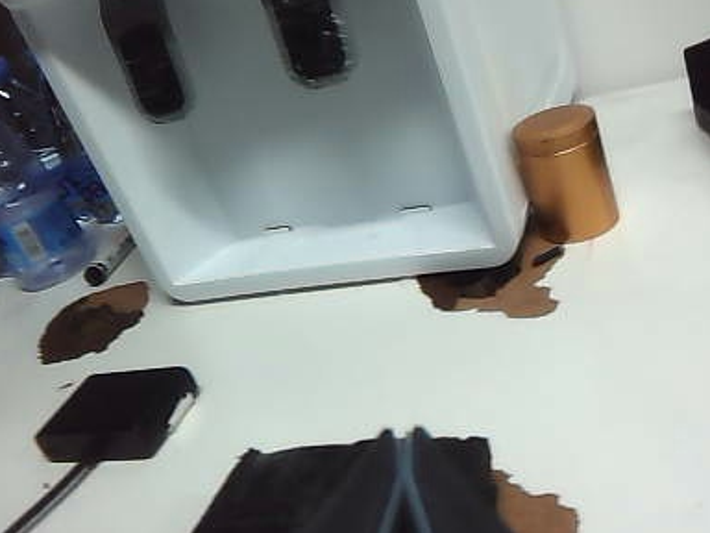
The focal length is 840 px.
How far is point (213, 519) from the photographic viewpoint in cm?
32.0

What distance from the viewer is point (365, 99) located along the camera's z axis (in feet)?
1.54

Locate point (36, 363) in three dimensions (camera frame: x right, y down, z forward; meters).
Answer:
(-0.213, 0.065, 0.578)

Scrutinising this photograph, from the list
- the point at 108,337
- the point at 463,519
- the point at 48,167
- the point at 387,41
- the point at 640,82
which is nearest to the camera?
the point at 463,519

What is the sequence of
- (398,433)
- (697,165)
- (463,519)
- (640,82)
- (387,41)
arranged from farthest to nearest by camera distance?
(640,82)
(697,165)
(387,41)
(398,433)
(463,519)

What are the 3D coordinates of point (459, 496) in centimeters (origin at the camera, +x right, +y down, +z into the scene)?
(1.0, 2.2, 8.3)

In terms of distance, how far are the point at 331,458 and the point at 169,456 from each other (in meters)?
0.13

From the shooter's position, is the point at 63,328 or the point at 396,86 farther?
the point at 63,328

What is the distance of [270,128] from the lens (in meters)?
0.51

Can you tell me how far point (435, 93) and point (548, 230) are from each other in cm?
10.0

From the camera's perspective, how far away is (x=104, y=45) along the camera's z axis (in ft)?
1.62

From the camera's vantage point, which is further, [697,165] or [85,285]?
[85,285]

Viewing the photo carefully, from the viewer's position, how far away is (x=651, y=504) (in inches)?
11.65

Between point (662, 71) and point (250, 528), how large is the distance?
1.552 feet

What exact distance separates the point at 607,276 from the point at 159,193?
287 mm

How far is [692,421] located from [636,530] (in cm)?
5.6

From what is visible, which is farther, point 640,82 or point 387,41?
point 640,82

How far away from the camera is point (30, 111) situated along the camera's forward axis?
2.470ft

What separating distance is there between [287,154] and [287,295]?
0.288 feet

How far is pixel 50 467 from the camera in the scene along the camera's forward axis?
0.46m

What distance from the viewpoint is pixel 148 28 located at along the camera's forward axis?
461mm

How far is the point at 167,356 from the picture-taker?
517mm

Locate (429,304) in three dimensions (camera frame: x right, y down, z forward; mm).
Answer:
(41, 21, 461)
